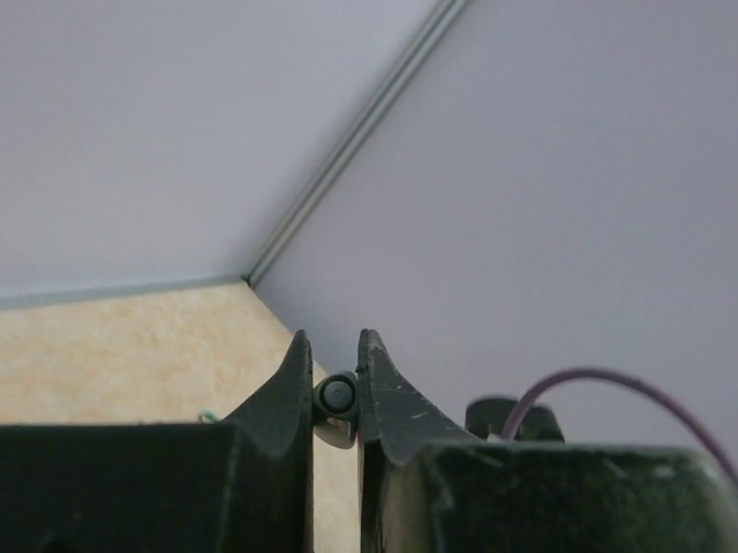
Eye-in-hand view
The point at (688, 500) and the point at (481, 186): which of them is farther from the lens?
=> The point at (481, 186) is further.
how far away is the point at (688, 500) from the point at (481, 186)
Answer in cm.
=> About 80.5 cm apart.
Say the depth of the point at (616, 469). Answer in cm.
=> The point at (616, 469) sits about 3.4 cm away.
